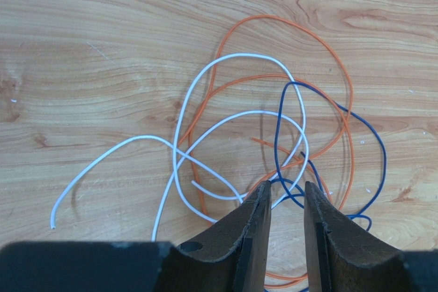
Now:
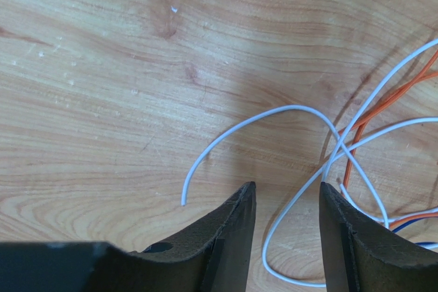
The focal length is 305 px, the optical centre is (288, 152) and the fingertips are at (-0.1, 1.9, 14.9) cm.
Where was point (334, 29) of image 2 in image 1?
[142, 81]
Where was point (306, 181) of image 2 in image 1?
[164, 191]
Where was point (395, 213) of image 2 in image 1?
[247, 190]
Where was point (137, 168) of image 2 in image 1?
[8, 234]
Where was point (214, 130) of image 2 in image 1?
[72, 176]
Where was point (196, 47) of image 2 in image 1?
[39, 120]
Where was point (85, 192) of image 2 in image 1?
out of view
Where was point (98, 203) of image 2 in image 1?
out of view
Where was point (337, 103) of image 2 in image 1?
[165, 127]
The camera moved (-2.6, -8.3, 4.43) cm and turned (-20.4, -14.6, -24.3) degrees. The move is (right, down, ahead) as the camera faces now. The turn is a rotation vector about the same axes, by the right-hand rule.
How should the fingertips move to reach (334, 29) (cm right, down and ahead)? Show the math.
Match in image 1: (142, 81)
Lens distortion: small
With the camera's turn undone = (142, 81) rotated by (20.4, 14.6, 24.3) degrees = (279, -83)
Disparity in y = -83 - 29 = -112 px
Pixels from centre = -83 - 152 = -235 px
Depth = (focal length * move down - pixels from centre * move ahead) / disparity = (305 * (-8.3) - (-235) * 4.43) / (-112) = (-2531.5 - (-1041.05)) / (-112) = -1490.45 / (-112) = 13.3 cm
Right of the camera = (x - centre x) * depth / focal length = (334 - 288) * 13.3 / 305 = 2.0 cm
Down from the camera = (y - centre y) * depth / focal length = (29 - 152) * 13.3 / 305 = -5.4 cm
From the fingertips = (right, down, depth) - fingertips = (2.0, -5.4, 13.3) - (-0.1, 1.9, 14.9) = (2.1, -7.3, -1.6) cm
Between the fingers? no
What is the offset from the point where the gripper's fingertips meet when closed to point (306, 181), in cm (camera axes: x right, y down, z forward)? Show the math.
Match in image 1: (164, 191)
Lens distortion: small
With the camera's turn undone = (164, 191) rotated by (20.4, 14.6, 24.3) degrees = (261, 47)
Disparity in y = 47 - 181 = -134 px
Pixels from centre = 47 - 152 = -105 px
Depth = (focal length * move down - pixels from centre * move ahead) / disparity = (305 * (-8.3) - (-105) * 4.43) / (-134) = (-2531.5 - (-465.15)) / (-134) = -2066.35 / (-134) = 15.4 cm
Right of the camera = (x - centre x) * depth / focal length = (306 - 288) * 15.4 / 305 = 0.9 cm
Down from the camera = (y - centre y) * depth / focal length = (181 - 152) * 15.4 / 305 = 1.5 cm
From the fingertips = (right, down, depth) - fingertips = (0.9, 1.5, 15.4) - (-0.1, 1.9, 14.9) = (1.0, -0.4, 0.5) cm
Between the fingers? maybe
